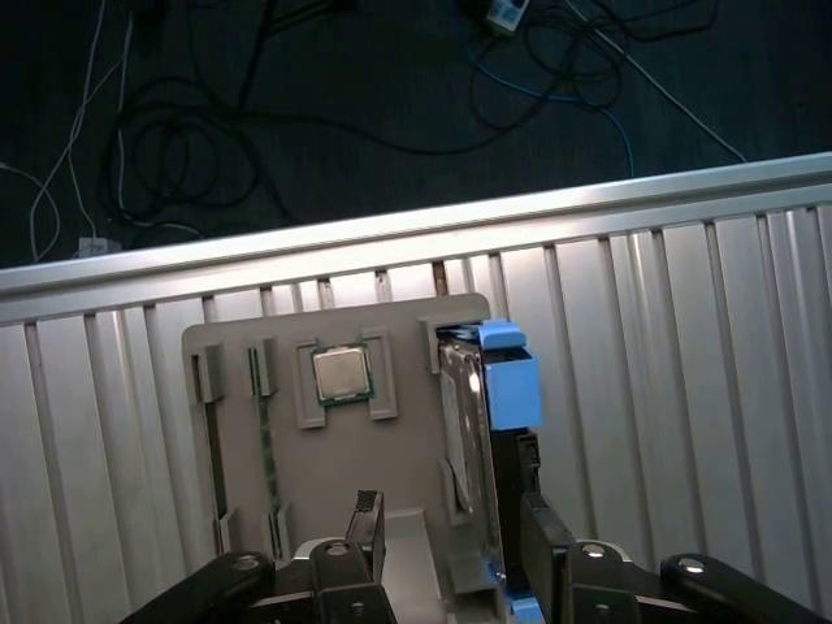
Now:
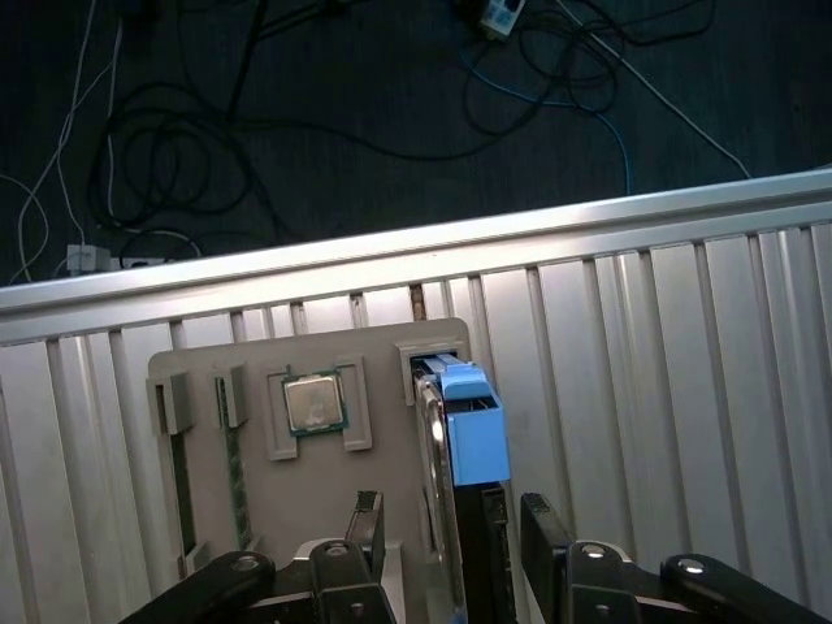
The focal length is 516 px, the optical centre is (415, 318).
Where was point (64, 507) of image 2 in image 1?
[101, 474]
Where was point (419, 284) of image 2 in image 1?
[441, 261]
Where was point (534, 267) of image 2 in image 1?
[552, 245]
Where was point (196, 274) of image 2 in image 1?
[228, 251]
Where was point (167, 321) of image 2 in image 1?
[199, 296]
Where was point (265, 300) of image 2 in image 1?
[294, 276]
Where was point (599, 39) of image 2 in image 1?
[604, 35]
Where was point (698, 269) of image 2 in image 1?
[708, 248]
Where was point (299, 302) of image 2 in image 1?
[326, 278]
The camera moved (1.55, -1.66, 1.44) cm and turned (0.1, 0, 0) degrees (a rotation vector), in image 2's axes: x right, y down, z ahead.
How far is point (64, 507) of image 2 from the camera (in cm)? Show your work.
Match in image 1: (101, 474)
Lens distortion: small
With the camera's turn undone = (101, 474) rotated by (-0.1, 0, 0) degrees = (101, 475)
Parallax in x = 101 - 64 = 37 px
Pixels from centre = 101 - 415 = -314 px
Depth = (focal length * move right - pixels from centre * move ahead) / parallax = (516 * 1.55 - (-314) * 1.44) / 37 = (799.8 - (-452.16)) / 37 = 1251.96 / 37 = 33.8 cm
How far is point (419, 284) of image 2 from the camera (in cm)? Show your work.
Match in image 1: (441, 261)
Lens distortion: small
With the camera's turn undone = (441, 261) rotated by (-0.1, 0, 0) degrees = (441, 262)
Parallax in x = 441 - 419 = 22 px
Pixels from centre = 441 - 415 = 26 px
Depth = (focal length * move right - pixels from centre * move ahead) / parallax = (516 * 1.55 - 26 * 1.44) / 22 = (799.8 - 37.44) / 22 = 762.36 / 22 = 34.7 cm
